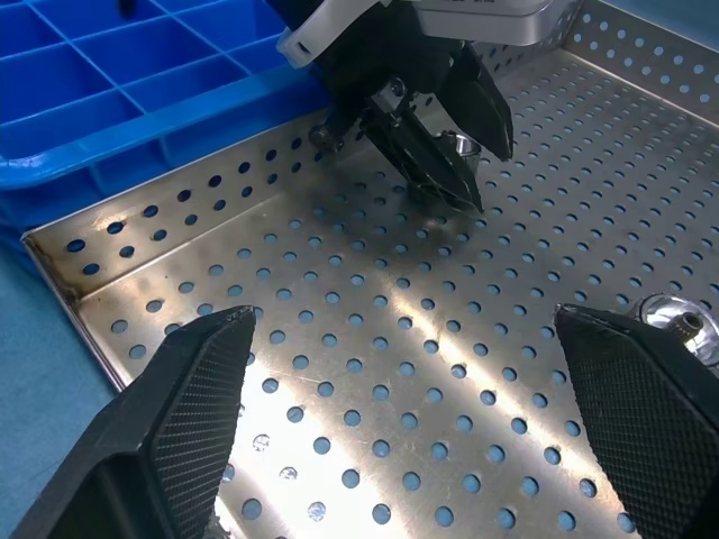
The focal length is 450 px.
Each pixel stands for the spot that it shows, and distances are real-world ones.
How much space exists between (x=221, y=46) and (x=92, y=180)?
0.561 feet

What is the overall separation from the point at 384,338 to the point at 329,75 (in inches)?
4.65

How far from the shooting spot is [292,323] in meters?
0.196

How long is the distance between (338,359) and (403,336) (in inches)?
1.25

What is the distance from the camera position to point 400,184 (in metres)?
0.256

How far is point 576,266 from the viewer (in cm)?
23.4

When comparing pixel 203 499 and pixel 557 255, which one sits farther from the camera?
pixel 557 255

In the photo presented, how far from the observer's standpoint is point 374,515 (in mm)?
153

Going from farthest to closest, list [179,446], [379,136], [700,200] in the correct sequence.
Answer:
[700,200], [379,136], [179,446]

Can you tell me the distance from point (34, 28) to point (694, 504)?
1.148 feet

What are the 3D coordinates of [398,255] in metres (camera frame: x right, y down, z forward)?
(0.023, -0.006, 0.226)

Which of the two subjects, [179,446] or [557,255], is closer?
[179,446]

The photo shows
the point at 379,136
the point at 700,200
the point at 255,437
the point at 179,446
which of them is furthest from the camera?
the point at 700,200

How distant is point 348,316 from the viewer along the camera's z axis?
7.95 inches

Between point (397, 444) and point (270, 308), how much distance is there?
8.0 cm

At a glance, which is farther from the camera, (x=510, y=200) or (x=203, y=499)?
(x=510, y=200)

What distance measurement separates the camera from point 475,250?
0.233 meters

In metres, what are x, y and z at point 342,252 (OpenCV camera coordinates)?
(-0.005, -0.008, 0.223)

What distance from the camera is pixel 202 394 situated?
71 mm

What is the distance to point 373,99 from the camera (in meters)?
0.189

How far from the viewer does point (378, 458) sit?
16.5 centimetres

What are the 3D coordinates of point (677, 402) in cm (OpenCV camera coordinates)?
(4.8, 2.0, 6.4)

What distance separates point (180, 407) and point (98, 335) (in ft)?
0.467
